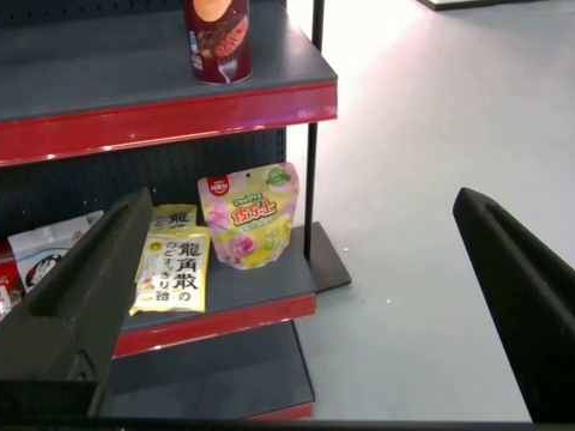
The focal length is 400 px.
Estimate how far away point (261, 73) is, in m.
0.444
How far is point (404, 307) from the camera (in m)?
1.392
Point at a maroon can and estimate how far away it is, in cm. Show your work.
Pixel: (217, 17)
Opposite edges: (190, 42), (249, 39)
Size in the image = sqrt((249 - 190)^2 + (42 - 39)^2) = 59 px
Real size: about 6.0 cm
Depth = focal length * real size / size in the image = 400 * 6.0 / 59 = 40.7 cm
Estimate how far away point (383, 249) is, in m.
1.585
